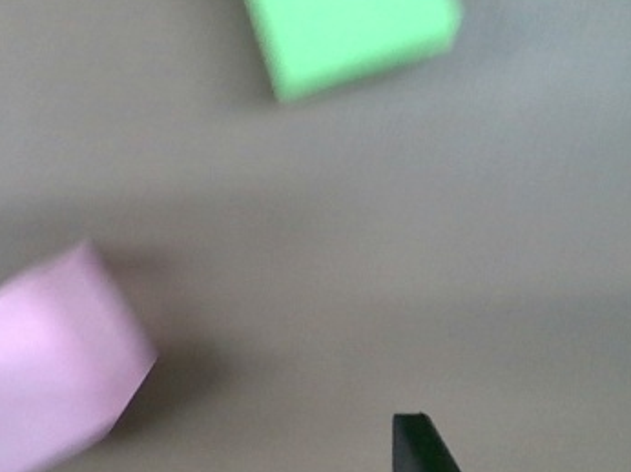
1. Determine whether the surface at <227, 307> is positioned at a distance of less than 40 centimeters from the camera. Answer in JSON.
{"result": true}
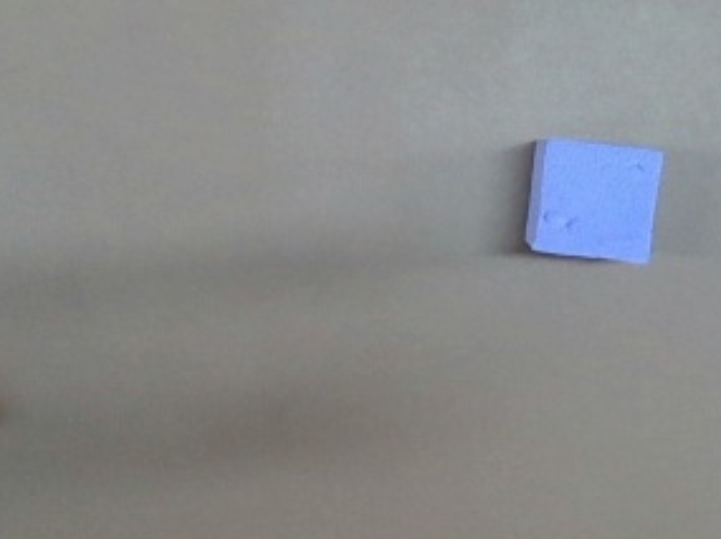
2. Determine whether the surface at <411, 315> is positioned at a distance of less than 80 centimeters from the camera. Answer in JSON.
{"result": true}
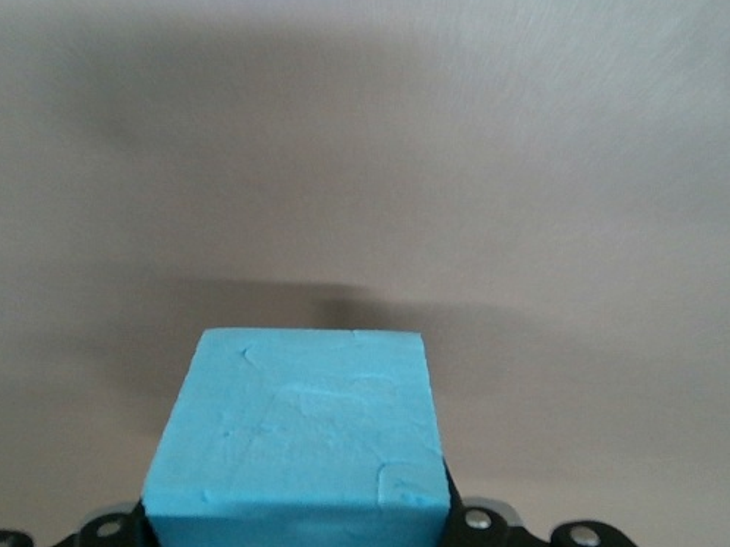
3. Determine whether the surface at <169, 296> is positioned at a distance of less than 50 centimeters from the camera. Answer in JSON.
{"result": true}
